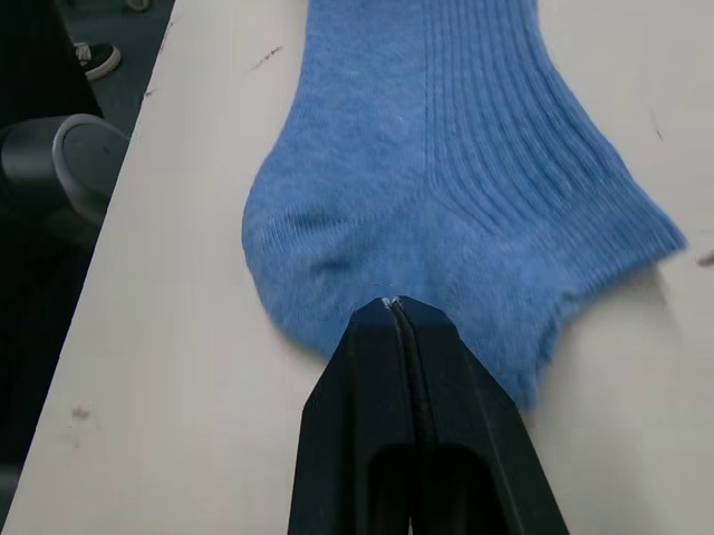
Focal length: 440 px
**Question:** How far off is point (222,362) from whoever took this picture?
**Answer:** I'd estimate 104 millimetres.

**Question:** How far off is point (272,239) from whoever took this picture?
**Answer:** I'd estimate 109 millimetres.

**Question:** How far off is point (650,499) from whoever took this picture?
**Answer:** I'd estimate 84 millimetres.

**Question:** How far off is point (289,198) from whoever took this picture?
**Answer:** I'd estimate 115 millimetres.

